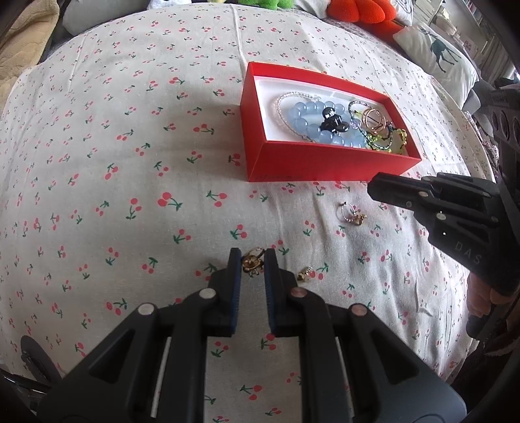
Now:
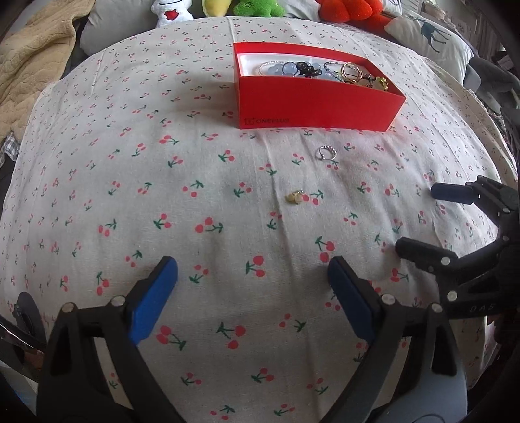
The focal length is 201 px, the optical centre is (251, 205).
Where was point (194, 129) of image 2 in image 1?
[197, 183]
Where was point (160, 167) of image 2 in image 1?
[165, 241]
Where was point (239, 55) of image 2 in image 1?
[255, 81]
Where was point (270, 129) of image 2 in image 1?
[281, 185]
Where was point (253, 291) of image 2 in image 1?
[267, 361]
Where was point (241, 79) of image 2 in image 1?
[266, 145]
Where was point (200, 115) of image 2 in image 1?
[202, 159]
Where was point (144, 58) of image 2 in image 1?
[130, 50]
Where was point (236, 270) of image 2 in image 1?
[253, 347]
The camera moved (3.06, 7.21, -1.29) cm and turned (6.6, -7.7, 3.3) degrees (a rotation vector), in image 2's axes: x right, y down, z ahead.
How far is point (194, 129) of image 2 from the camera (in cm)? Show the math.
In image 1: (197, 183)
Lens distortion: too large to triangulate
Depth by eye ≈ 16.8 cm
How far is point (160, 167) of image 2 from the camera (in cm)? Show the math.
In image 1: (165, 241)
Lens distortion: too large to triangulate
Depth by eye ≈ 14.6 cm
